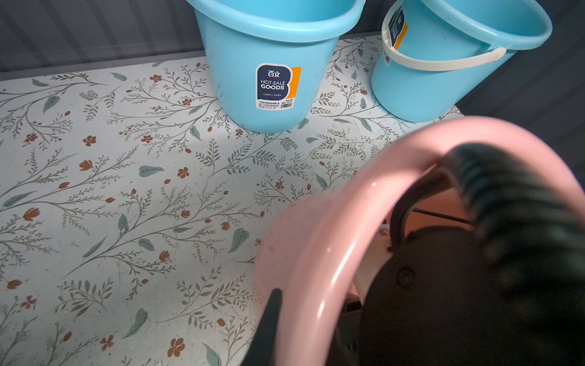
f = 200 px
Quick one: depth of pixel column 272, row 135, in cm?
35.7 cm
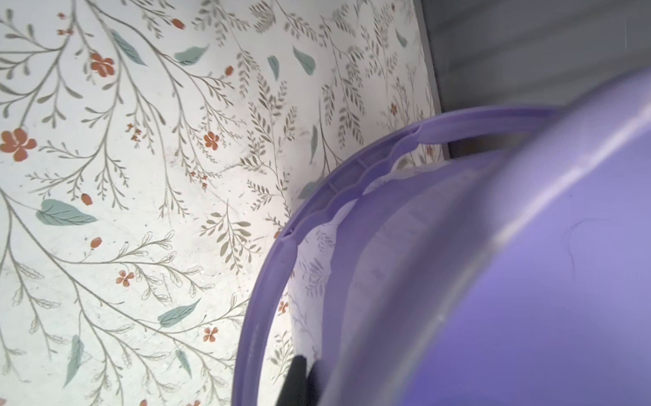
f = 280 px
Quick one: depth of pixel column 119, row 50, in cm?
21.4 cm
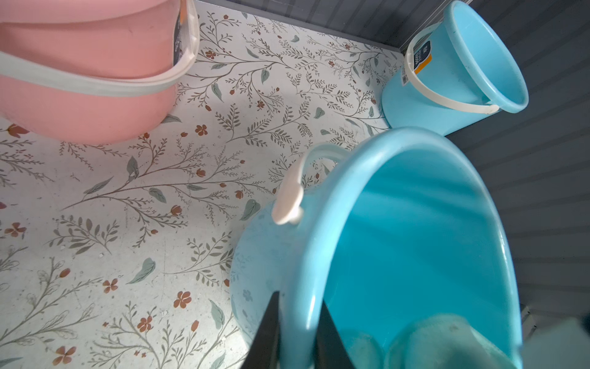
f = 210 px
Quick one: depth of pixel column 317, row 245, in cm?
7.2 cm
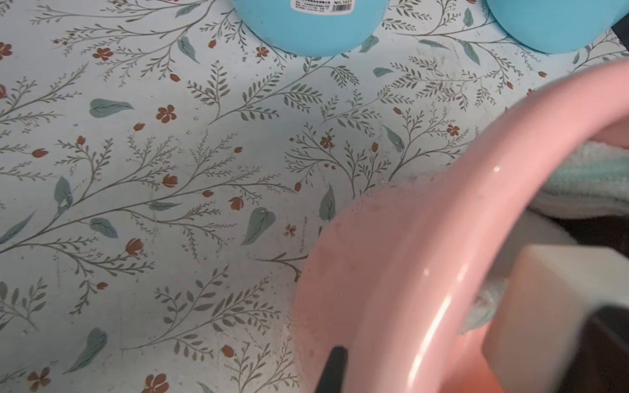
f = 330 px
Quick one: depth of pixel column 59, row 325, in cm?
25.4 cm
